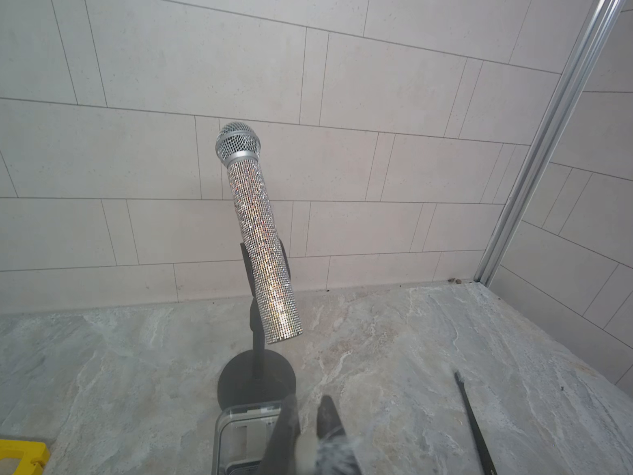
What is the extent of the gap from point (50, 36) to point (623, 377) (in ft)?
3.368

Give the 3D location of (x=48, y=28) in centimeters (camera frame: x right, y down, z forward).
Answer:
(-33.6, -24.6, 34.3)

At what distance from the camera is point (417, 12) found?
456mm

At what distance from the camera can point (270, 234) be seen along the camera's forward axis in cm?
27.7

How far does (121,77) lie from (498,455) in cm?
69.5

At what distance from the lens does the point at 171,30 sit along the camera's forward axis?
378mm

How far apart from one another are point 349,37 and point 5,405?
67.5 centimetres

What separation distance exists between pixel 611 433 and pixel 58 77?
90.2cm

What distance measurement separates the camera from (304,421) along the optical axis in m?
0.351

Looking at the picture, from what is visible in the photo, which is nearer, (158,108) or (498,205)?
(158,108)

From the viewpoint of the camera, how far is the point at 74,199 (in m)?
0.423

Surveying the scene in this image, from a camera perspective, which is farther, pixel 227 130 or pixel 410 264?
pixel 410 264

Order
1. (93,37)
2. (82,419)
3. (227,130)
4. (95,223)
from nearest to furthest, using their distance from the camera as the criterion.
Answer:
(227,130)
(82,419)
(93,37)
(95,223)

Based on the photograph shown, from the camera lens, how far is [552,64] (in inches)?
22.11

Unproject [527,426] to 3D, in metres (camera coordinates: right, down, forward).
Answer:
(0.301, 0.253, 0.387)

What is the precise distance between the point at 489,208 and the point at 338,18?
0.516m

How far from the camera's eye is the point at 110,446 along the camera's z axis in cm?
30.0

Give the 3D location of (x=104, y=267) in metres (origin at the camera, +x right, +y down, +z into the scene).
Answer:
(-0.382, 0.052, 0.478)

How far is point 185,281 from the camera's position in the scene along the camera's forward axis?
0.531m

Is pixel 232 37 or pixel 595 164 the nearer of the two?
pixel 232 37

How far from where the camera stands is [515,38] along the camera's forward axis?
51.9 centimetres

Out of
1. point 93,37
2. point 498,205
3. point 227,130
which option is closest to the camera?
point 227,130

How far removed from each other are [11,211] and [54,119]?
155 millimetres
